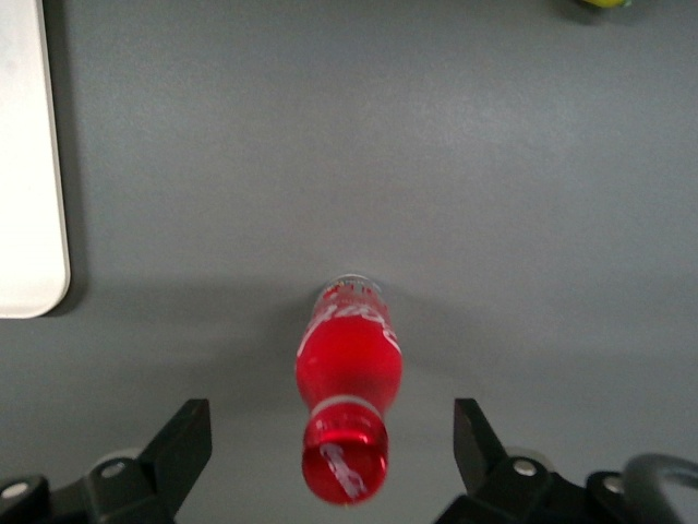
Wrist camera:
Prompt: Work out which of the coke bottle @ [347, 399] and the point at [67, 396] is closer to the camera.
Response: coke bottle @ [347, 399]

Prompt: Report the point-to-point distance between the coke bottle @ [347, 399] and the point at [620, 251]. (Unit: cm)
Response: 26.0

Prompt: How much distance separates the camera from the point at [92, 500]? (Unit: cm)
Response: 8.6

